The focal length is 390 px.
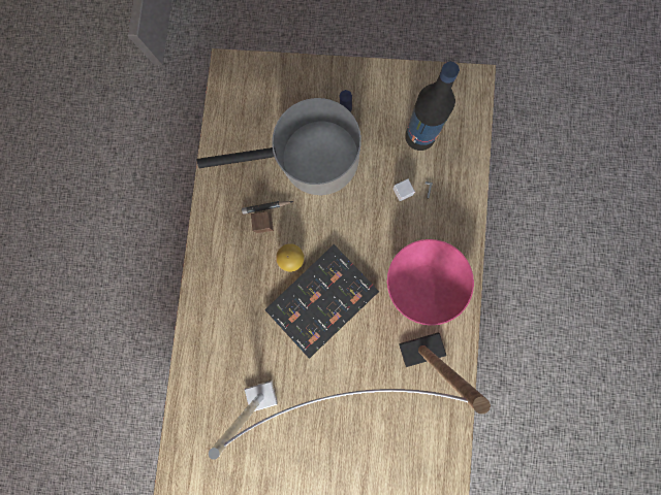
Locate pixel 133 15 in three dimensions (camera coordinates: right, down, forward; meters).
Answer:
(-0.868, -1.023, 1.710)

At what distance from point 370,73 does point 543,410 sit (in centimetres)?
157.2

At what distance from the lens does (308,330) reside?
0.921m

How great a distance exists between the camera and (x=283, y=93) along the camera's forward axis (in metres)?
1.001

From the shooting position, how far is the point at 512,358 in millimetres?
1704

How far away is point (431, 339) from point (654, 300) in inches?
55.78

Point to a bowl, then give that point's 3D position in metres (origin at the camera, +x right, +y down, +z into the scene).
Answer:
(430, 282), at (0.239, 0.083, 0.930)

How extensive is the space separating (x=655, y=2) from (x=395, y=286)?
206.1 cm

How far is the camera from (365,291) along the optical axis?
92.2 cm

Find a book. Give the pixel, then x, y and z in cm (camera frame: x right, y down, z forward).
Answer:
[321, 301], at (-2.1, 13.0, 92.6)

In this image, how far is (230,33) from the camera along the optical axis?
6.322 feet

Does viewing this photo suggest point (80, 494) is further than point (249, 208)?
Yes

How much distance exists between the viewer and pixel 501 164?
5.864 ft

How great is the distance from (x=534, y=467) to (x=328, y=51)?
6.915ft

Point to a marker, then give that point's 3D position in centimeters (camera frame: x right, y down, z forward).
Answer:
(264, 206), at (-16.2, -10.1, 95.9)

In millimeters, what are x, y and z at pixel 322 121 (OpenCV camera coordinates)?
(-20, -321, 983)

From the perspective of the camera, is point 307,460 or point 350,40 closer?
point 307,460

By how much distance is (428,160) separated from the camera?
96.3 centimetres

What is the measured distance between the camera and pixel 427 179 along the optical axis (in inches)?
37.72

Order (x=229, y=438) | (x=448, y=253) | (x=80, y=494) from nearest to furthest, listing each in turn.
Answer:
(x=229, y=438)
(x=448, y=253)
(x=80, y=494)
